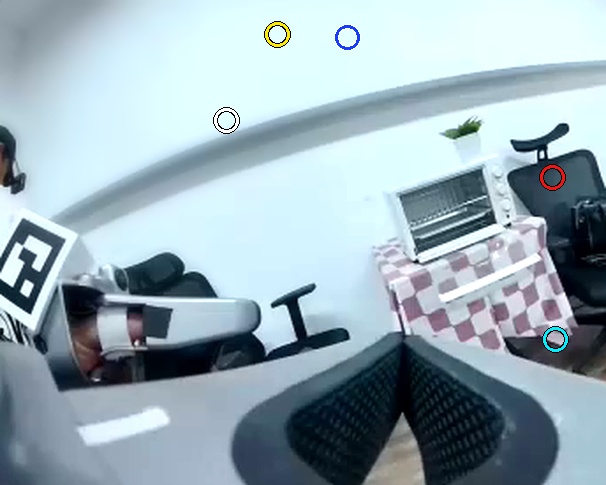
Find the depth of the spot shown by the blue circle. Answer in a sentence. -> Judging by eye, the spot shown by the blue circle is 42.7 inches from the camera.
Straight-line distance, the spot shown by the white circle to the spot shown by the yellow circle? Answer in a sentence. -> The straight-line distance between the spot shown by the white circle and the spot shown by the yellow circle is 19.4 inches.
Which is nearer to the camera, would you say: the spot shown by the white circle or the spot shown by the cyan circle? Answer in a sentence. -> In the comparison between the spot shown by the white circle and the spot shown by the cyan circle, the closer to the camera is the spot shown by the cyan circle.
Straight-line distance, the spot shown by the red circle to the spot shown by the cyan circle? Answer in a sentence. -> Taking depth into account, the spot shown by the red circle and the spot shown by the cyan circle are 32.8 inches apart.
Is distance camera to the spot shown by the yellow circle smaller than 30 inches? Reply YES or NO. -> NO
